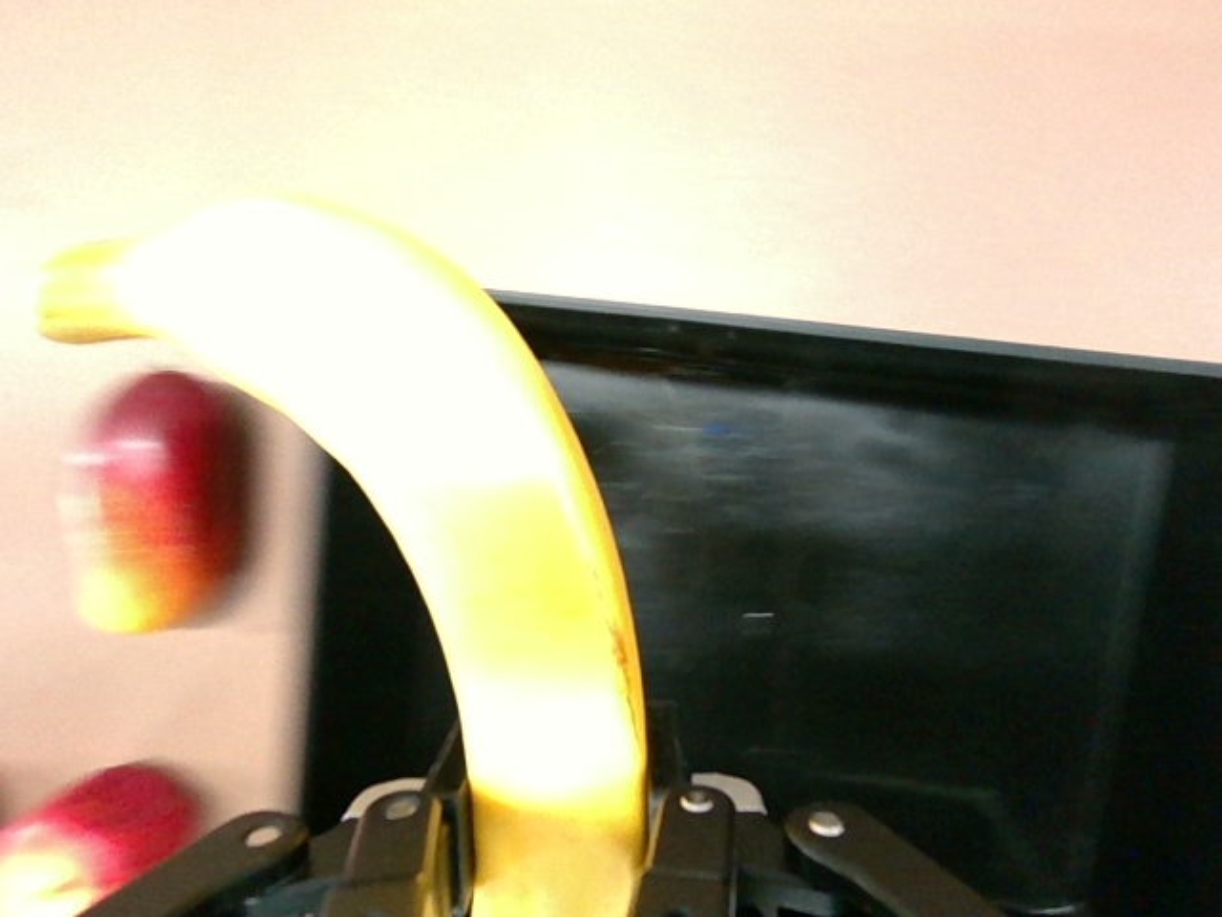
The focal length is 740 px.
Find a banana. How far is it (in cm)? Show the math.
Location: (442, 480)
Opposite edges: (177, 223), (644, 712)
Apparent span = √((644 - 177)² + (712 - 223)²) = 676 px
True span ≈ 10.3 cm
Depth = focal length · true span / apparent span = 740 · 10.3 / 676 = 11.3 cm
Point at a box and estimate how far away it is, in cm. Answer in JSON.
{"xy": [879, 554], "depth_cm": 31.3}
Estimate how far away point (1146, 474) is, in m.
0.295
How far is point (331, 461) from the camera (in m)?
0.255
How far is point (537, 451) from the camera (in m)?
0.105
